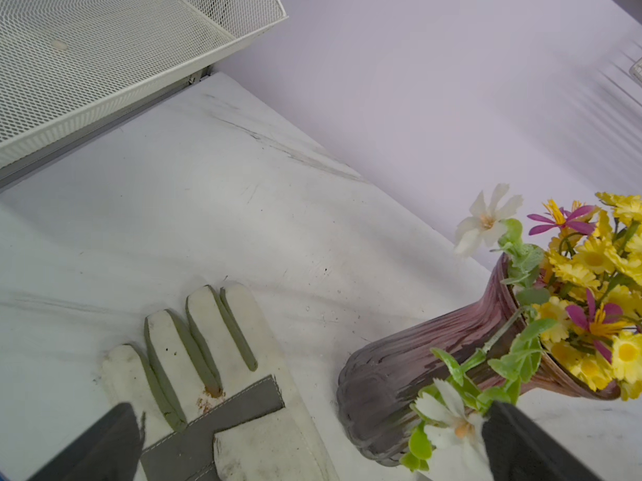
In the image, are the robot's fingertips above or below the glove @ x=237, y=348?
below
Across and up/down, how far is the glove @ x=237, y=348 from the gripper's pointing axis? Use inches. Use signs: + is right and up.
(-3.0, -6.3)
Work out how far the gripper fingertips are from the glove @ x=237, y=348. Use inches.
10.1
